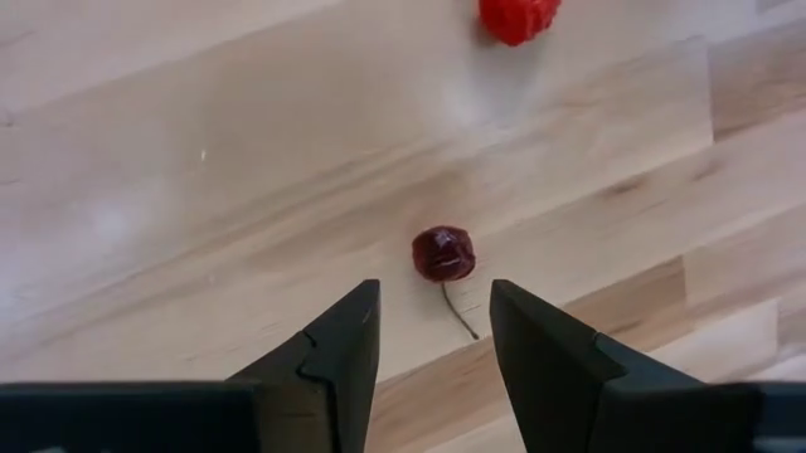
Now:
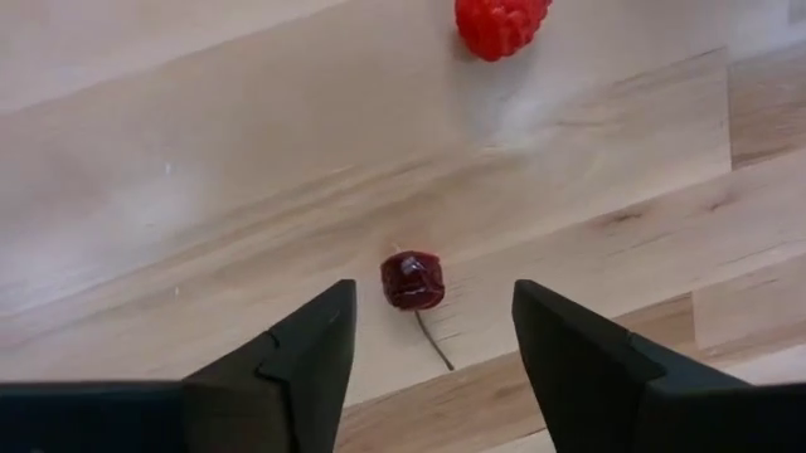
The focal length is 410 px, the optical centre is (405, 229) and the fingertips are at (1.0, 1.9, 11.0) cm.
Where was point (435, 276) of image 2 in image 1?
[466, 247]
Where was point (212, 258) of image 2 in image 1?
[248, 243]
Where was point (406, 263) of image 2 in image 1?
[439, 236]
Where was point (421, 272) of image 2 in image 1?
[454, 243]
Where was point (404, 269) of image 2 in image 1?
[438, 241]
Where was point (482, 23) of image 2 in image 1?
[511, 9]
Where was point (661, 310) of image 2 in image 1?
[656, 273]
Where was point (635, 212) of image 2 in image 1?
[633, 183]
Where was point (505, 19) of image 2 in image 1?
[531, 5]
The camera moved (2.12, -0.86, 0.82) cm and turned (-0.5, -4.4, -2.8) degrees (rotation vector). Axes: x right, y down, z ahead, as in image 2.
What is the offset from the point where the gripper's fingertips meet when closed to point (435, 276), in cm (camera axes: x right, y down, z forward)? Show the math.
Same point in image 1: (466, 247)
Lens distortion: small
With the camera's turn undone = (466, 247) rotated by (0.5, 4.4, 2.8) degrees = (498, 247)
Disparity in x = 498 − 435 = 63 px
Pixels from centre = 498 − 405 = 93 px
Depth = (focal length × move right − pixels from centre × move ahead) ÷ disparity = (410 × 2.12 − 93 × 0.82) ÷ 63 = (869.2 − 76.26) ÷ 63 = 792.94 ÷ 63 = 12.6 cm
Right of the camera = (x − centre x) × depth ÷ focal length = (435 − 405) × 12.6 ÷ 410 = 0.9 cm
Down from the camera = (y − centre y) × depth ÷ focal length = (276 − 229) × 12.6 ÷ 410 = 1.4 cm
From the fingertips = (right, down, depth) − fingertips = (0.9, 1.4, 12.6) − (1.0, 1.9, 11.0) = (-0.1, -0.5, 1.6) cm
Would the fingertips close on that exact spot? no
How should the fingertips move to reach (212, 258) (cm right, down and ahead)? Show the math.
Same point in image 1: (248, 243)
Lens distortion: small
With the camera's turn undone = (248, 243) rotated by (0.5, 4.4, 2.8) degrees = (283, 232)
Disparity in x = 283 − 212 = 71 px
Pixels from centre = 283 − 405 = -122 px
Depth = (focal length × move right − pixels from centre × move ahead) ÷ disparity = (410 × 2.12 − (-122) × 0.82) ÷ 71 = (869.2 − (-100.04)) ÷ 71 = 969.24 ÷ 71 = 13.7 cm
Right of the camera = (x − centre x) × depth ÷ focal length = (212 − 405) × 13.7 ÷ 410 = -6.4 cm
Down from the camera = (y − centre y) × depth ÷ focal length = (258 − 229) × 13.7 ÷ 410 = 1.0 cm
From the fingertips = (right, down, depth) − fingertips = (-6.4, 1.0, 13.7) − (1.0, 1.9, 11.0) = (-7.4, -0.9, 2.7) cm
Would the fingertips close on that exact spot? no
